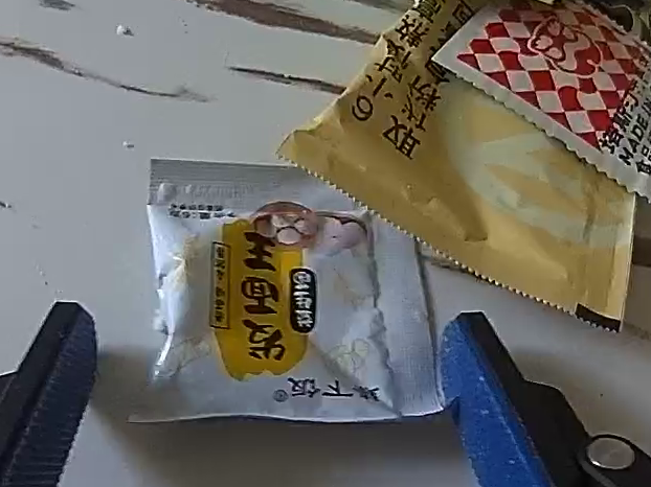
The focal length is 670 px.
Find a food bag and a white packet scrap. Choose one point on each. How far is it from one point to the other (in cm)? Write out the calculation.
Food bag: pixel (481, 185), depth ≈ 15.2 cm
White packet scrap: pixel (290, 299), depth ≈ 13.3 cm
Offset in the image plane ≈ 5.1 cm
Depth offset = 15.2 − 13.3 = 1.9 cm
Total distance = √(offset in the image plane² + depth offset²) = √(5.1² + 1.9²) = 5.4 cm
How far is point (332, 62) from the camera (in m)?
0.182
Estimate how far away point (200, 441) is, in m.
0.117
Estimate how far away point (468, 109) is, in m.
0.167
